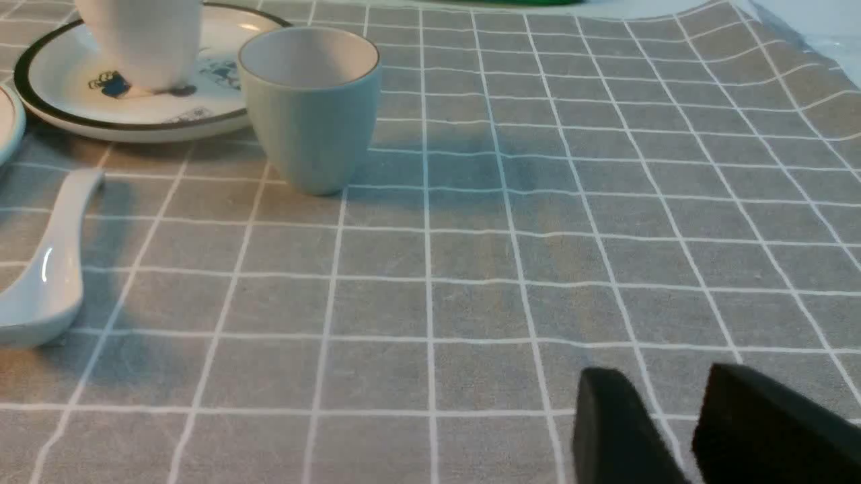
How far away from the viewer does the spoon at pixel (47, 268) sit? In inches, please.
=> 11.6 inches.
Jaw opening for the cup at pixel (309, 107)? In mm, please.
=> 67 millimeters.
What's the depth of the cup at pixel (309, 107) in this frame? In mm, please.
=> 303 millimeters.
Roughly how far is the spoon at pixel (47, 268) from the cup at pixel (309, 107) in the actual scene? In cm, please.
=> 14.7 centimeters.
